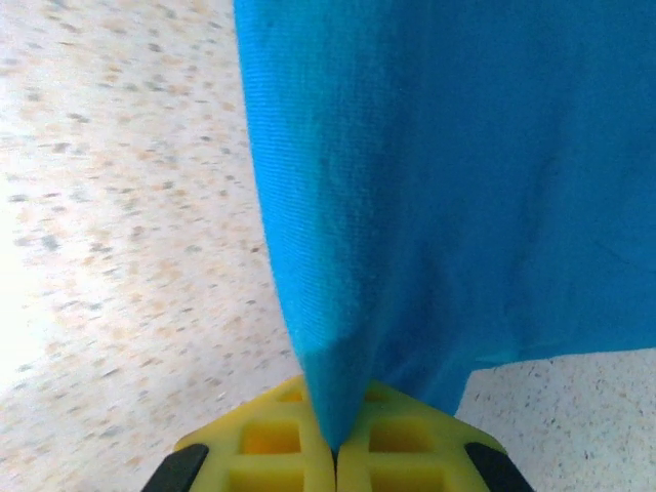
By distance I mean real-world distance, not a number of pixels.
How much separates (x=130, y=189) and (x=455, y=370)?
161mm

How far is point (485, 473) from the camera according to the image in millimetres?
55

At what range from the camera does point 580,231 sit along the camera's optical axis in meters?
0.190

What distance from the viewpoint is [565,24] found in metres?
0.160

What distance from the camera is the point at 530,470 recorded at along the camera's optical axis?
0.233 m

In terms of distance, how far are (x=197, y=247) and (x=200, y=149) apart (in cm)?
3.7

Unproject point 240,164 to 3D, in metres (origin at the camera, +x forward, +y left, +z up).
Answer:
(0.153, 0.034, 0.033)

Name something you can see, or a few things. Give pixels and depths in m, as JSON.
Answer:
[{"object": "teal t-shirt", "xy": [461, 185], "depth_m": 0.164}, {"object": "desk", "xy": [124, 185], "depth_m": 0.143}]

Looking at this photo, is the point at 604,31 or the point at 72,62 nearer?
the point at 72,62

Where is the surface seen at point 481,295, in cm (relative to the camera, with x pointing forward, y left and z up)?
(17.9, -6.8, -2.0)

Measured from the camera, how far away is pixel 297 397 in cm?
8.0

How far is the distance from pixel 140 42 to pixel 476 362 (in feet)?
0.640

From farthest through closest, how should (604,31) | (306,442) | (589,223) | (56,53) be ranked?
(589,223) → (604,31) → (56,53) → (306,442)

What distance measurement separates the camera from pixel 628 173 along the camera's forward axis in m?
0.189

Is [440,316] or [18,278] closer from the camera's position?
[18,278]

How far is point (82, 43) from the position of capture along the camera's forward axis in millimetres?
132

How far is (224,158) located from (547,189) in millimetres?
140

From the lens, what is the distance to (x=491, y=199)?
171mm
